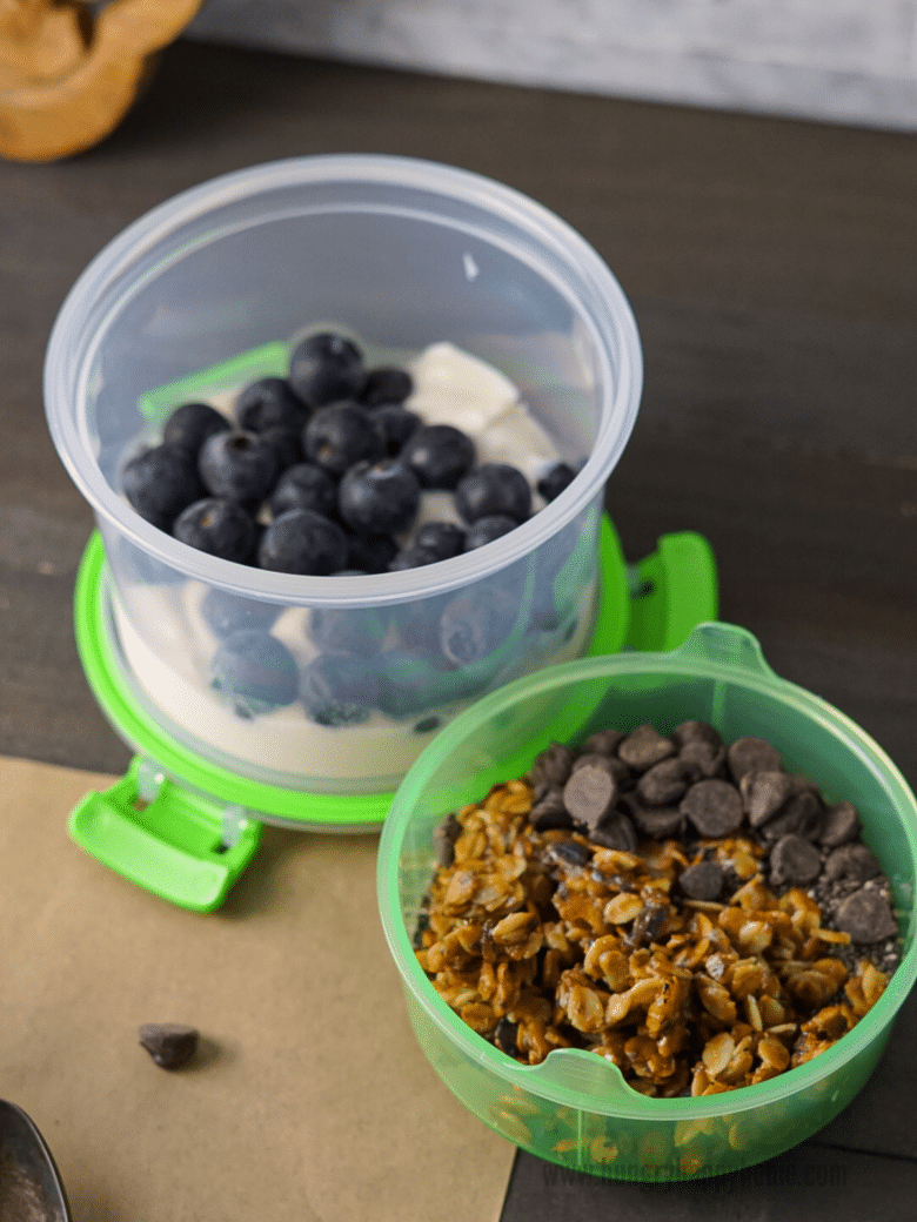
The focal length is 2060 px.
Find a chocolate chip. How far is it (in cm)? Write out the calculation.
Position in the image: (590, 792)
Opposite edges: (581, 823), (601, 758)
Size in the image = sqrt((601 - 581)^2 + (823 - 758)^2) = 68 px
Physical size: about 1.2 cm
Depth = focal length * physical size / size in the image = 2060 * 1.2 / 68 = 36.4 cm
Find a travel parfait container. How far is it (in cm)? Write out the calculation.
Position in the image: (363, 625)
Opposite edges: (186, 900), (455, 174)
Size in the image = sqrt((455 - 186)^2 + (900 - 174)^2) = 774 px
Physical size: about 14.4 cm
Depth = focal length * physical size / size in the image = 2060 * 14.4 / 774 = 38.3 cm
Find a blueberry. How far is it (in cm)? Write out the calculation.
Position in the image: (303, 544)
Opposite edges: (259, 543), (346, 548)
Size in the image = sqrt((346 - 259)^2 + (548 - 543)^2) = 87 px
Physical size: about 1.6 cm
Depth = focal length * physical size / size in the image = 2060 * 1.6 / 87 = 37.9 cm
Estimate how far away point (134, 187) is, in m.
0.486
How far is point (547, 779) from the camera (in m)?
0.360
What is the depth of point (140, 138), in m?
0.498
